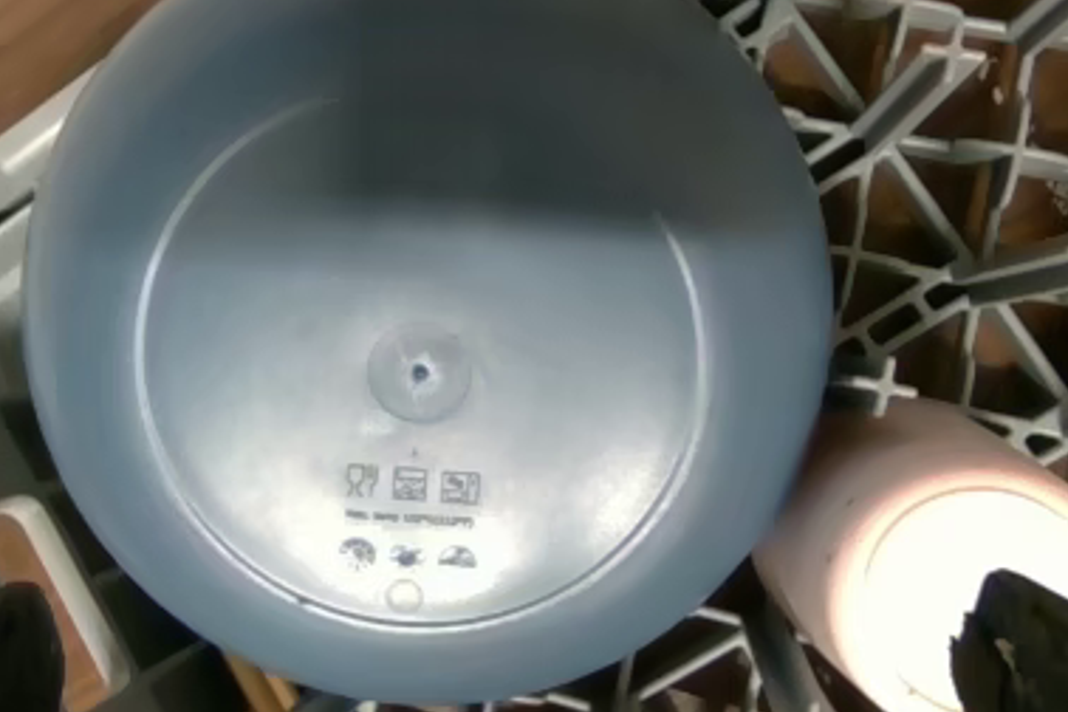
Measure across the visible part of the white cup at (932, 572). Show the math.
Actual span ≈ 5.6 cm
Endpoints: (842, 668), (1037, 463)
Span in pixels = √((1037 − 842)² + (668 − 463)²) = 283 px
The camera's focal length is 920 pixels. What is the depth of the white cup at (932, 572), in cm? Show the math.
Depth = focal length × actual span / span in pixels = 920 × 5.6 / 283 = 18.2 cm
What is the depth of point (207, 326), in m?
0.19
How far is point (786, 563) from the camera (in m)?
0.21
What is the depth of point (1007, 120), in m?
0.27
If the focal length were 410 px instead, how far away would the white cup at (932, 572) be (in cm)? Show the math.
Depth = focal length × actual span / span in pixels = 410 × 5.6 / 283 = 8.1 cm
